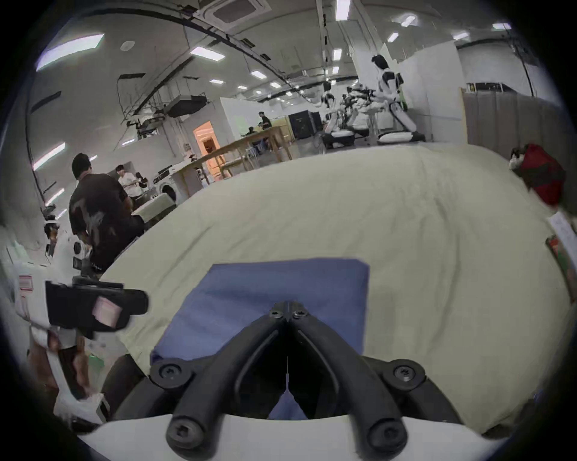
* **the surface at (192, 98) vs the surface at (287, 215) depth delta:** 4.15 m
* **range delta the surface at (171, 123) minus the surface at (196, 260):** 4.99 m
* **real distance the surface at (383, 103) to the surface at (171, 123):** 7.97 m
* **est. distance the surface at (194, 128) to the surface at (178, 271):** 8.44 m
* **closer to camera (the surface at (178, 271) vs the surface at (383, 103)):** the surface at (178, 271)
